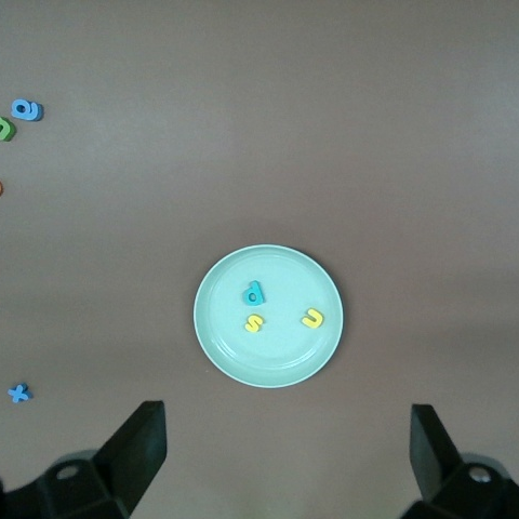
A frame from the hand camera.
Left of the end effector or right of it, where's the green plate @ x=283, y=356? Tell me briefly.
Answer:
Left, that's it.
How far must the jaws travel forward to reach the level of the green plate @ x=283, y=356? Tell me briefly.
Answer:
About 41.1 cm.
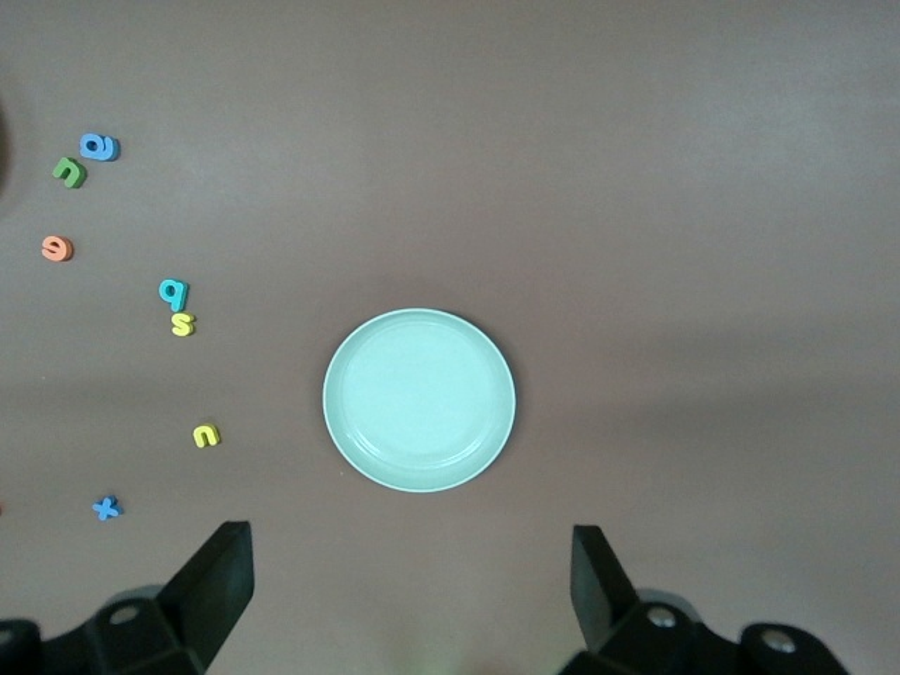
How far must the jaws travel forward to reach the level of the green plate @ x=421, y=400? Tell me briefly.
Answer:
About 41.5 cm.
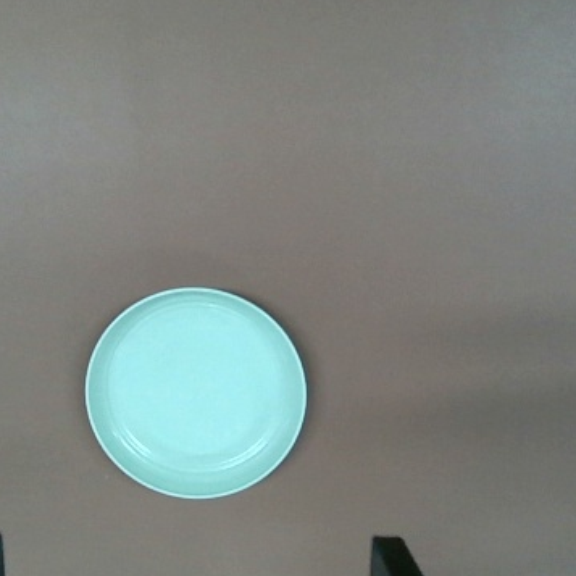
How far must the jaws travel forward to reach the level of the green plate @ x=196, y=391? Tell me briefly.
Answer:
About 41.5 cm.
